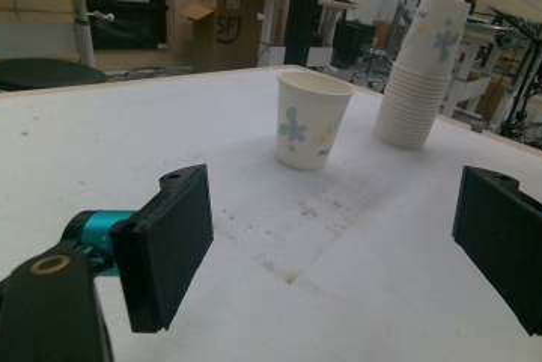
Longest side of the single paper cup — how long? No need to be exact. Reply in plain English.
close to 10cm
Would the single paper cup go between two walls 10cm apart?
yes
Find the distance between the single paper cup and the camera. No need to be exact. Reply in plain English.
It's 29cm away.
